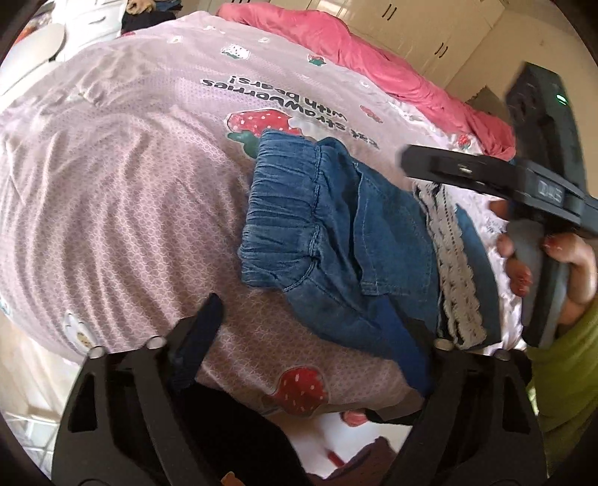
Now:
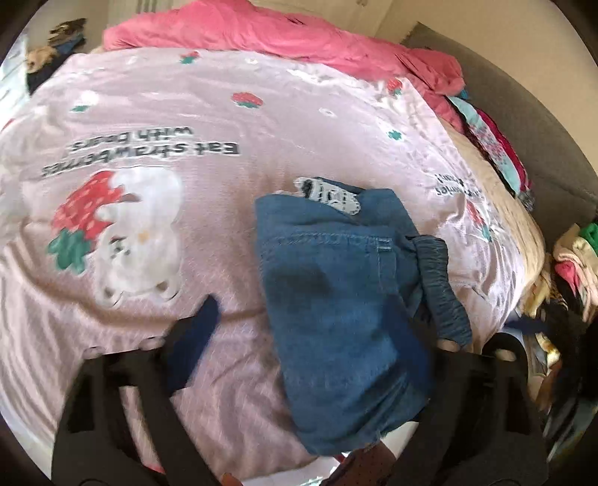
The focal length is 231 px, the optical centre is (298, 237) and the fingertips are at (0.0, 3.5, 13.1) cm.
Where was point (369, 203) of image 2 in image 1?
[464, 224]
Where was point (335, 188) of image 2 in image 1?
[450, 200]
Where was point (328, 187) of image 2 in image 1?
[447, 197]
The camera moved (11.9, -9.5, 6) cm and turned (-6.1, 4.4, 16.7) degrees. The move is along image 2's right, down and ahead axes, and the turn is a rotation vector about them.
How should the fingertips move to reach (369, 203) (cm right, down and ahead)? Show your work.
Same point in image 1: (464, 224)
Lens distortion: too large to triangulate
Estimated depth ≈ 22.7 cm
Right of the camera ≈ 7.3 cm
Down from the camera ≈ -3.5 cm
Offset = (right, down, depth) - fingertips = (7.3, -3.5, 22.7) - (0.0, 3.5, 13.1) = (7.3, -7.0, 9.6) cm
Would the fingertips close on that exact spot? no
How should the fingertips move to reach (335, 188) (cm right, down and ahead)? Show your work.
Same point in image 1: (450, 200)
Lens distortion: too large to triangulate
Estimated depth ≈ 20.2 cm
Right of the camera = (x - centre x) * depth / focal length = (335 - 298) * 20.2 / 231 = 3.2 cm
Down from the camera = (y - centre y) * depth / focal length = (188 - 237) * 20.2 / 231 = -4.3 cm
Offset = (right, down, depth) - fingertips = (3.2, -4.3, 20.2) - (0.0, 3.5, 13.1) = (3.2, -7.8, 7.1) cm
Would the fingertips close on that exact spot? no
